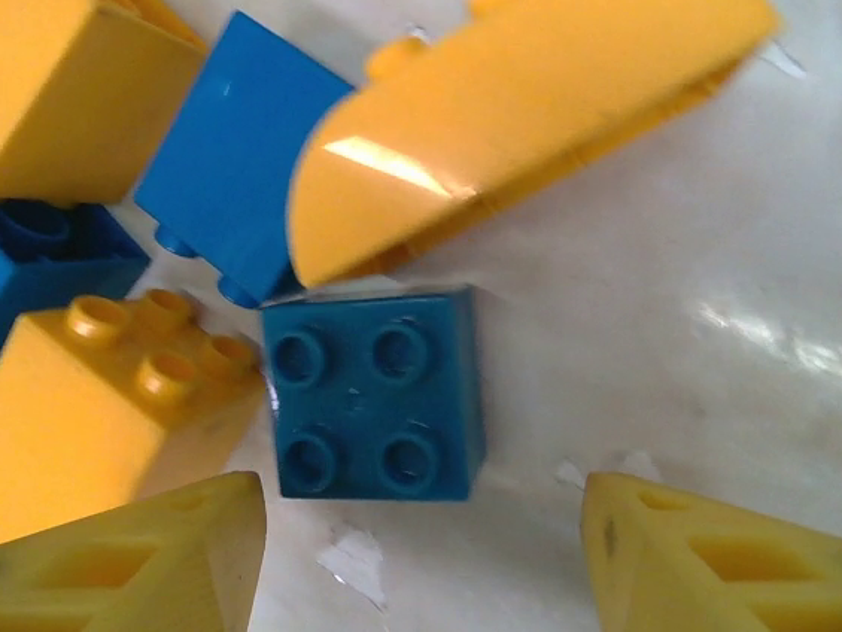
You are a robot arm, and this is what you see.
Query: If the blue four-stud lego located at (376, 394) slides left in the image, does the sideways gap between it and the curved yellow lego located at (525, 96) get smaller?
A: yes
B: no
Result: B
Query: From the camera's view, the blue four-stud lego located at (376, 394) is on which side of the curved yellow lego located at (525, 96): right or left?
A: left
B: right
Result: A
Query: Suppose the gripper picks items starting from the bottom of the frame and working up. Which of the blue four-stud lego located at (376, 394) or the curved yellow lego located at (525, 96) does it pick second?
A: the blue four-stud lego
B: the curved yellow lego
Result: B
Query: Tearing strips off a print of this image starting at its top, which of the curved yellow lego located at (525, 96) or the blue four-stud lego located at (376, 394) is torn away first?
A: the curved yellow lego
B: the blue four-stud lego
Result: A
